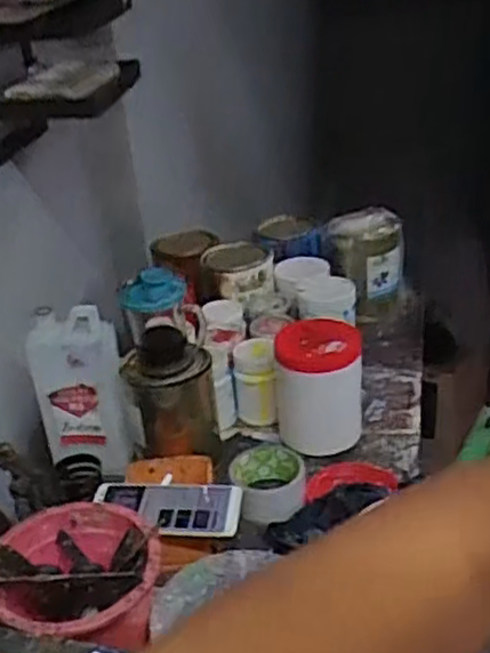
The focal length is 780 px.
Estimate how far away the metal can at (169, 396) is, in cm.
95.4
